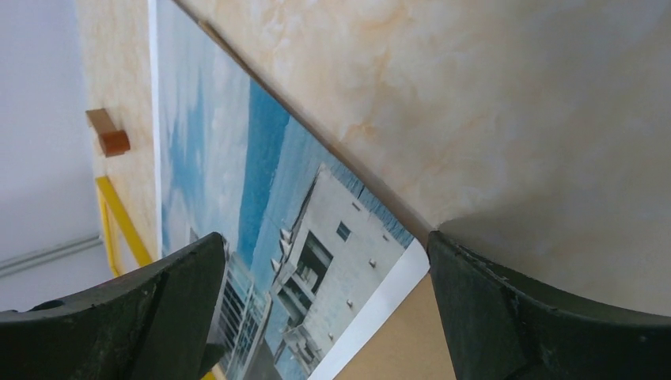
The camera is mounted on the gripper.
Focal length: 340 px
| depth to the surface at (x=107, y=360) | 7.0 cm |
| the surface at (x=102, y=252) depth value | 100.8 cm |
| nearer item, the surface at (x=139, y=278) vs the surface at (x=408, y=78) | the surface at (x=139, y=278) |
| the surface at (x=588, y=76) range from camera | 9.6 cm |
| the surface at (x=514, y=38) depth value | 10.6 cm |
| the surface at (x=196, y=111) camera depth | 28.3 cm |
